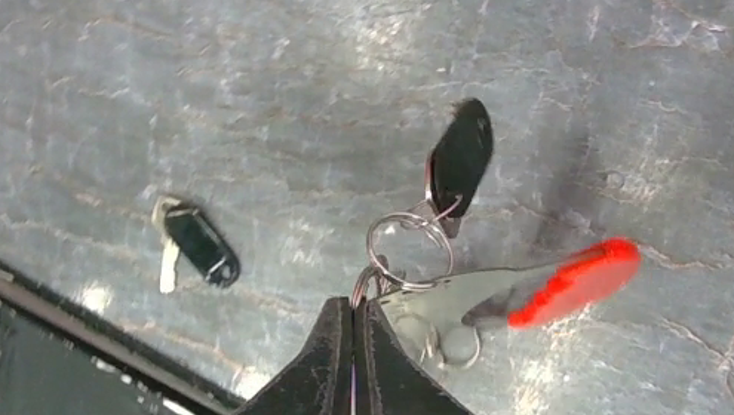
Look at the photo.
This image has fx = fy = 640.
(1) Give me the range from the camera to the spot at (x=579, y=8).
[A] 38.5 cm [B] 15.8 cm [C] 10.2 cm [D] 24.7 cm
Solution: D
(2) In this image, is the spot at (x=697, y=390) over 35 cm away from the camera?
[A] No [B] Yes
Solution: A
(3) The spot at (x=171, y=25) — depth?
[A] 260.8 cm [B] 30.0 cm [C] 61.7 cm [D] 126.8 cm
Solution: B
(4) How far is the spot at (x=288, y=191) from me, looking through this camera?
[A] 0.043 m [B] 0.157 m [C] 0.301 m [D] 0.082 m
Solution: C
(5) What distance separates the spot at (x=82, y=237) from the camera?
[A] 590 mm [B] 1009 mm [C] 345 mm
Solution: C
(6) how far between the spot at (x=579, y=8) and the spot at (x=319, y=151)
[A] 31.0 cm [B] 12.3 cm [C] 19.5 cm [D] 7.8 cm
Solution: B
